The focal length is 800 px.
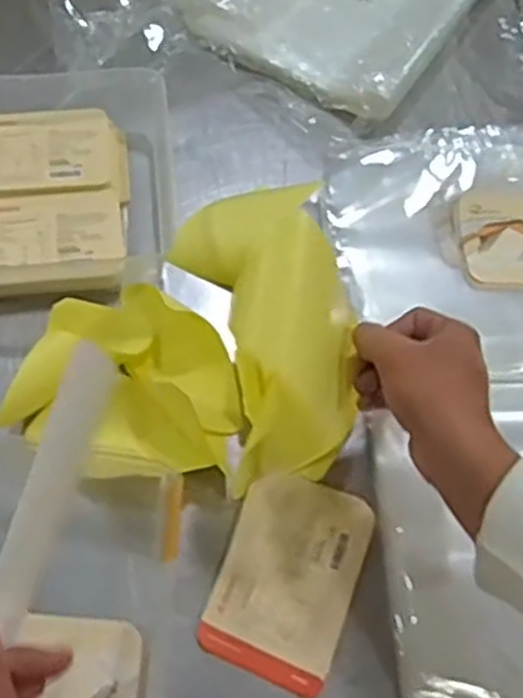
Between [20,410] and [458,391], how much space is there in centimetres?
29.5

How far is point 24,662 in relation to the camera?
13.27 inches

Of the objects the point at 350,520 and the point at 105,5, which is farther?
the point at 105,5

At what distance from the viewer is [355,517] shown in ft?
1.929

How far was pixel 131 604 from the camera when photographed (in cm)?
54.1

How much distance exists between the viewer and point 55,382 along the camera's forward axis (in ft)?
1.884

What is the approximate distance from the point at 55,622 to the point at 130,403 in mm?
157

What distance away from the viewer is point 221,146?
28.95 inches

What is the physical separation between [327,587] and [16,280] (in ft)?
1.066

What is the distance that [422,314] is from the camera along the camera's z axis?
0.539m

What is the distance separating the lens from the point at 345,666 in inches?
21.58

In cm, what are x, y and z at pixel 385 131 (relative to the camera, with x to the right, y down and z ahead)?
(11.7, -20.9, 76.2)

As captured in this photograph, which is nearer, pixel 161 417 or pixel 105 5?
pixel 161 417

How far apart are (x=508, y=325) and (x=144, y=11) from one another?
462 mm

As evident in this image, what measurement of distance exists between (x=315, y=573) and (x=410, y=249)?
0.276 m

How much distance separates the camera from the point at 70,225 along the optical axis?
2.140 feet

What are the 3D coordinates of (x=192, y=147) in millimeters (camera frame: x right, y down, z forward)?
(-65, -189, 734)

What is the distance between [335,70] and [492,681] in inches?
20.13

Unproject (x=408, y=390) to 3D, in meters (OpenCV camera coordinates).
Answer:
(0.084, 0.022, 0.475)

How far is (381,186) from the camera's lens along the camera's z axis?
2.306 feet
